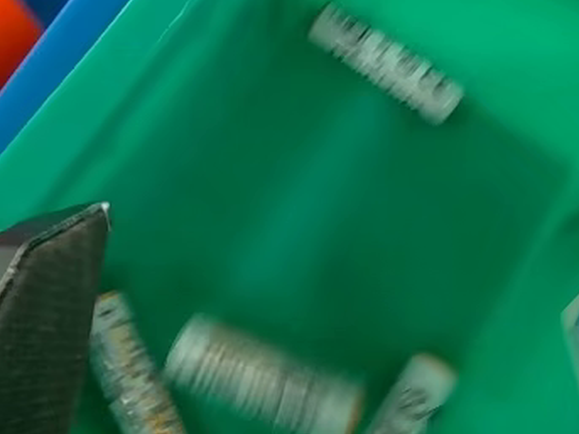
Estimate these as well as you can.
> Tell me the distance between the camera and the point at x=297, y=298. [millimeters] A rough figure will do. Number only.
188
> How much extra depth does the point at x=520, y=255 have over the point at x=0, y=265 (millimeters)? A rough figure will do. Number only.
129
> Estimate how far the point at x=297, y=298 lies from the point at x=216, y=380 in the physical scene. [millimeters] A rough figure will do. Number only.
32
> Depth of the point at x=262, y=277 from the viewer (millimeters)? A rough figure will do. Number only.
188
